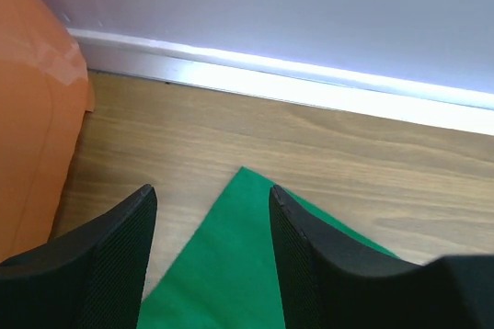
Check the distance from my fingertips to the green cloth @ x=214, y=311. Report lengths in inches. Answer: 4.4in.
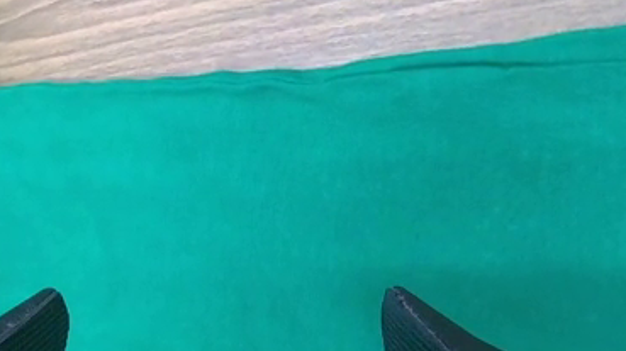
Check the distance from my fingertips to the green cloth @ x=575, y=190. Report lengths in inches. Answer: 4.5in.
